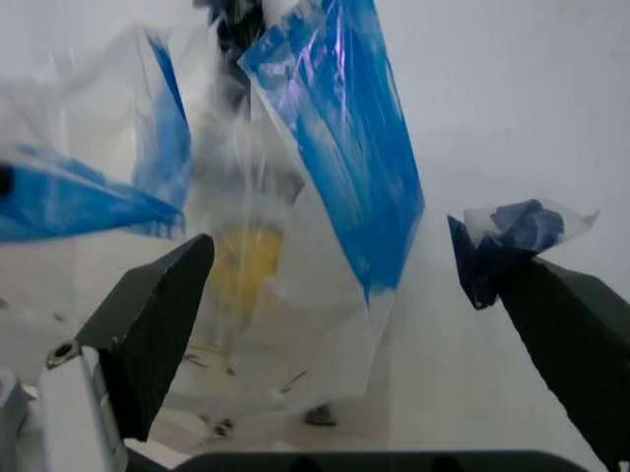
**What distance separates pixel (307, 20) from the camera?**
I'd estimate 12.8 cm.

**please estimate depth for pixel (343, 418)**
Looks like 36.8 cm.

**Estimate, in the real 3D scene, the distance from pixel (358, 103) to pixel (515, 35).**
My estimate is 18.2 cm.

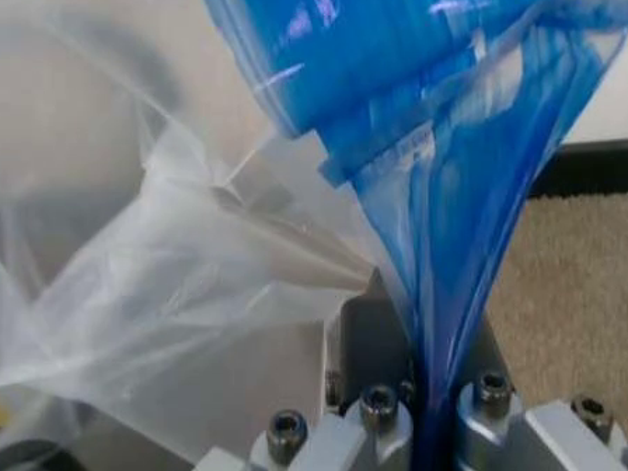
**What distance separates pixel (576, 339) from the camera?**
I'd estimate 37.4 cm.

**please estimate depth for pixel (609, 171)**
Looks like 44.8 cm.

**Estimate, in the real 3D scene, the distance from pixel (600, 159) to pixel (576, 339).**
My estimate is 15.8 cm.

